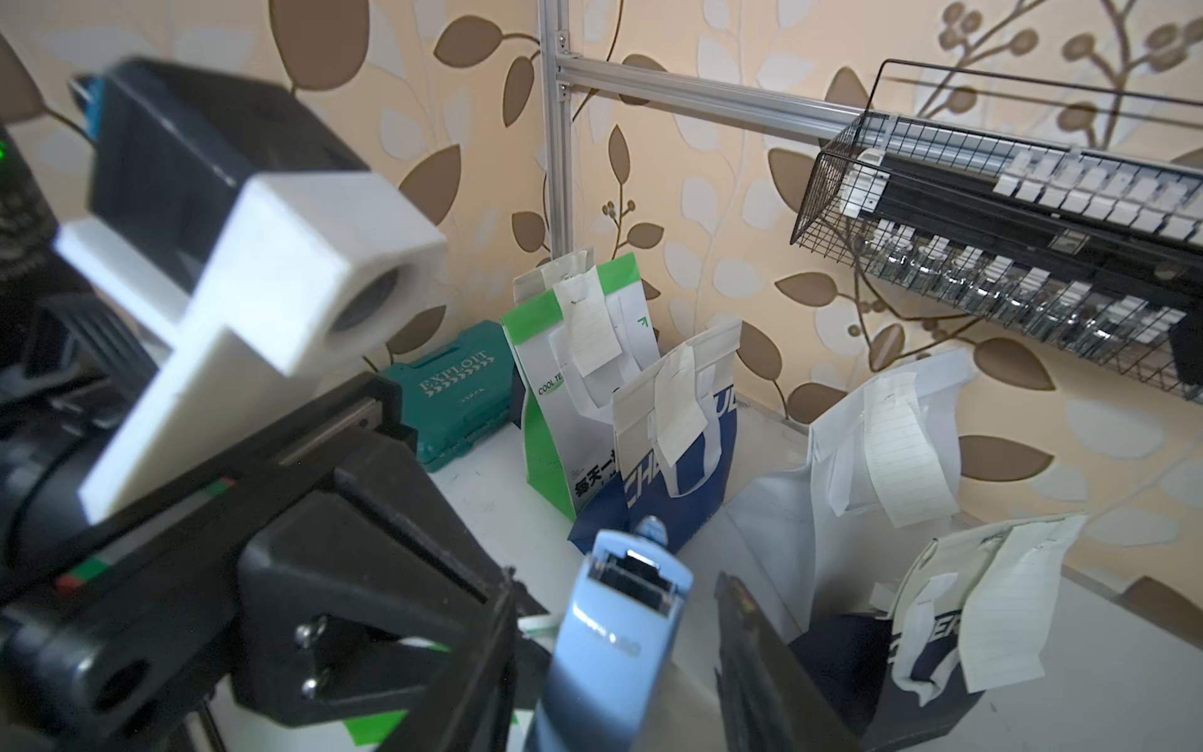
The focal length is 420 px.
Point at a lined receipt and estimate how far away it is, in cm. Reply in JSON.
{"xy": [900, 452], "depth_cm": 42.7}
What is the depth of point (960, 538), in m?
0.265
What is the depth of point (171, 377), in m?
0.075
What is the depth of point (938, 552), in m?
0.267
